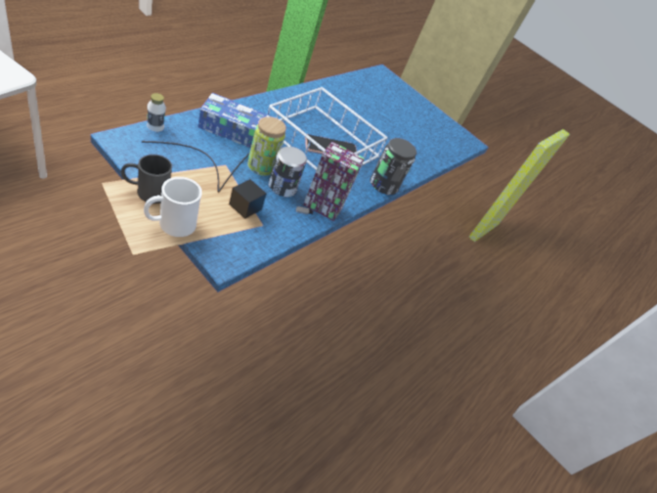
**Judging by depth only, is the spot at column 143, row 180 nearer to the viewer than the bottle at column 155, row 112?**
Yes

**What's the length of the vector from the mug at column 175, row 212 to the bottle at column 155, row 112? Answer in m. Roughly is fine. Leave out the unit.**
0.4

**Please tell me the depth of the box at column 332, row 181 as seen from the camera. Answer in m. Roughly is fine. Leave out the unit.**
1.2

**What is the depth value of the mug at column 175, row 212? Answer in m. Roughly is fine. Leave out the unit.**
1.0

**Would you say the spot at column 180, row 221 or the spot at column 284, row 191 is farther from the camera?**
spot at column 284, row 191

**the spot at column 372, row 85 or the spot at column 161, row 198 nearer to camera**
spot at column 161, row 198

